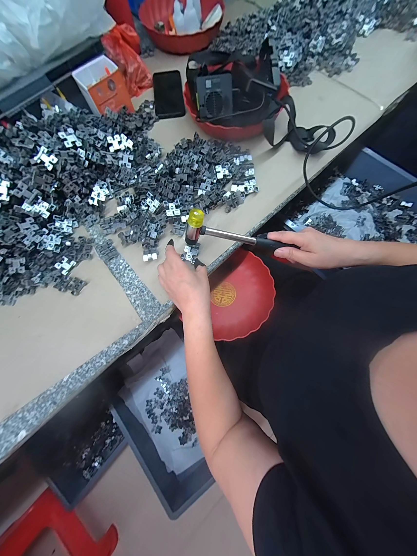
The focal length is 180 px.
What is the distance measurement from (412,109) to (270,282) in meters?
0.848

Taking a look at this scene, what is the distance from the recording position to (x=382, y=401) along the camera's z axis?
0.137 metres

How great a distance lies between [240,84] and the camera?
397 mm

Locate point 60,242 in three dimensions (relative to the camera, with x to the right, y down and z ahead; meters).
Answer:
(-0.304, -0.072, 0.361)

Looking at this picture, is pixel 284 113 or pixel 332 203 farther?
pixel 332 203

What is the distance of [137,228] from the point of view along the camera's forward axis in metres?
0.360

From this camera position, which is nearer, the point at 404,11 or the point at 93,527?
the point at 404,11

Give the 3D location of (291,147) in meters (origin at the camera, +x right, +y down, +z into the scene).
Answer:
(0.204, -0.322, 0.433)

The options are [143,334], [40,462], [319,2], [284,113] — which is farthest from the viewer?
[40,462]

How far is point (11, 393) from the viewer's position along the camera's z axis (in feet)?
1.049

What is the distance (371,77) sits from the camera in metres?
0.492

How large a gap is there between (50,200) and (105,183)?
11.3 centimetres

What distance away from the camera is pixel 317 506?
126mm

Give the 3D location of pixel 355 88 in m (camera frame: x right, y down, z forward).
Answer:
(0.404, -0.523, 0.485)

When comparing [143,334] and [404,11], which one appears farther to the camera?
[404,11]

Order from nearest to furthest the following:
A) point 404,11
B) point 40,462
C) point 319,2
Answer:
point 319,2, point 404,11, point 40,462

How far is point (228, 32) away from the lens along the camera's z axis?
0.550 meters

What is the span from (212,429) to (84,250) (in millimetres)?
406

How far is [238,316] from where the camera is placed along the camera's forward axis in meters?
0.456

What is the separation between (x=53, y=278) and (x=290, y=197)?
0.533 m

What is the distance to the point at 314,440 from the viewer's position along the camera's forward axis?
0.161 meters

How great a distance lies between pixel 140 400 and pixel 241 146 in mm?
1102

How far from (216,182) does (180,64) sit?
0.448 m
